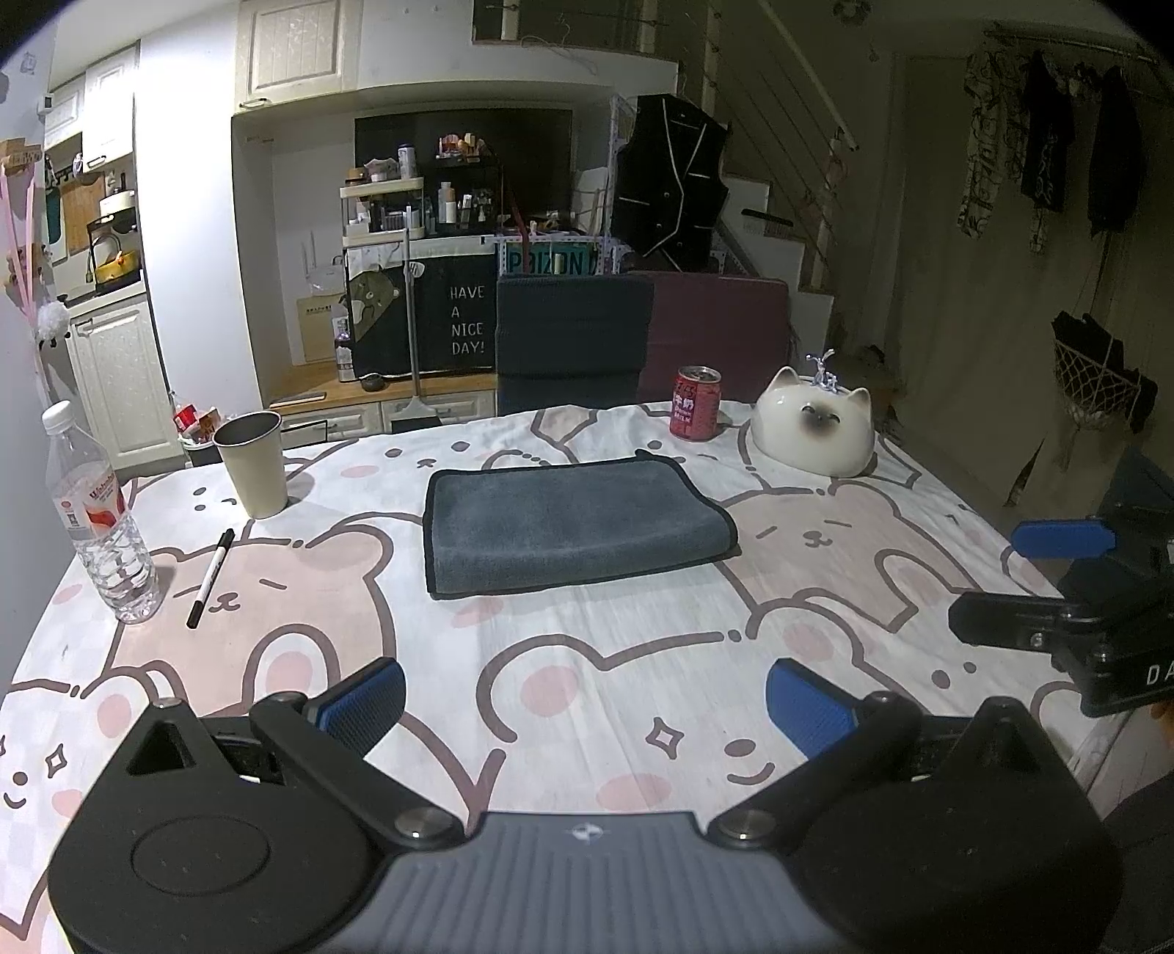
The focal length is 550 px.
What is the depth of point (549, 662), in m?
0.420
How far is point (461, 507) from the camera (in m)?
0.565
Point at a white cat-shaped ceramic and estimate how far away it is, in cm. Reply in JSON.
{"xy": [815, 430], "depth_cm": 65.0}
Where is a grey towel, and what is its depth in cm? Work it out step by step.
Location: (573, 522)
Opposite edges: (423, 537), (722, 507)
Size in the image = √((722 − 423)² + (537 − 507)²) = 301 px
Physical size ≈ 30.0 cm
Depth = focal length × physical size / size in the image = 550 × 30.0 / 301 = 54.8 cm
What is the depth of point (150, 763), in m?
0.067
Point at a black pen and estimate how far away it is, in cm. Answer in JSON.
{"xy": [210, 578], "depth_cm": 45.6}
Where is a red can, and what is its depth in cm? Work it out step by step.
Location: (695, 402)
Opposite edges: (672, 402), (719, 405)
Size in the image = √((719 − 672)² + (405 − 402)²) = 47 px
Physical size ≈ 6.3 cm
Depth = focal length × physical size / size in the image = 550 × 6.3 / 47 = 73.7 cm
